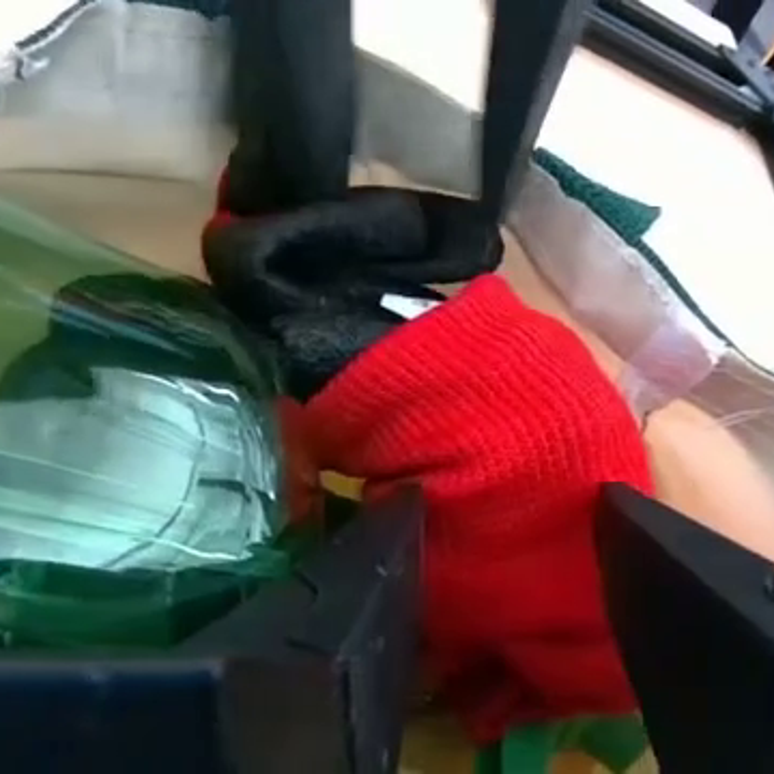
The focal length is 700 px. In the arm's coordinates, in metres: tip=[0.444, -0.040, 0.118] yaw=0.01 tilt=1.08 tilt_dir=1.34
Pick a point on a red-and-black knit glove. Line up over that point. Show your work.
Red-and-black knit glove: pixel (491, 461)
Spot straight below the gripper: (508, 512)
Error right in the image ≈ -0.006 m
Error up in the image ≈ 0.004 m
Image right, in the arm's axes = (cos(yaw), sin(yaw)) = (cos(0.01), sin(0.01)) = (1.000, 0.010)
Image up, in the arm's axes = (-sin(yaw), cos(yaw)) = (-0.010, 1.000)
Move = error right × image right + error up × image up = -0.006 × (1.000, 0.010) + 0.004 × (-0.010, 1.000) = (-0.006, 0.004) m
New position = tip + move = (0.444, -0.040) + (-0.006, 0.004) = (0.438, -0.036) m
Length of the move = √((-0.006)² + 0.004²) = 0.007 m
Lined up before the move (within 0.02 m)? 0.007 < 0.02, so yes
